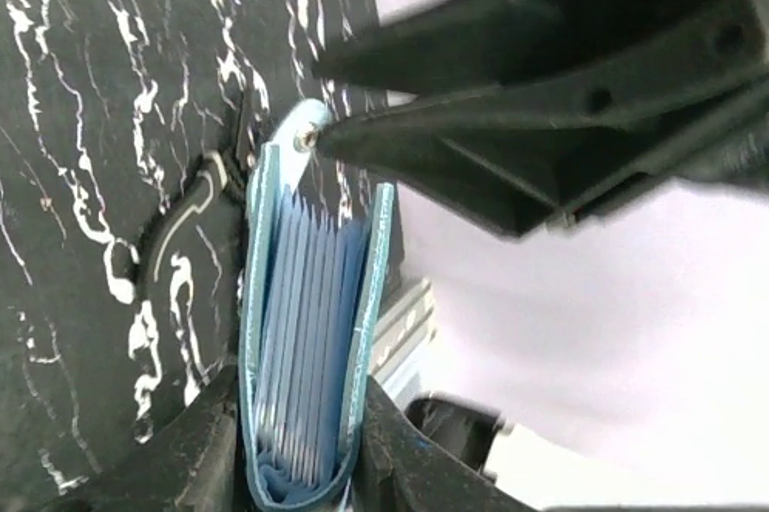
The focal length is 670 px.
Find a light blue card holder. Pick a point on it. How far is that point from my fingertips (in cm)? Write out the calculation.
Where the fingertips would meet: at (298, 385), depth ≈ 14.9 cm
Light blue card holder: at (318, 256), depth ≈ 12.8 cm
Forward = object depth - fingertip depth = 12.8 - 14.9 = -2.1 cm
Right of the fingertips ≈ 0.4 cm
Down from the fingertips ≈ -2.7 cm
Distance = √(forward² + right² + down²) = √((-2.1)² + 0.4² + (-2.7)²) = 3.4 cm
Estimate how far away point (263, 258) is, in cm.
13.0
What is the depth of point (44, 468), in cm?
31.9
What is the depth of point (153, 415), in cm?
38.4
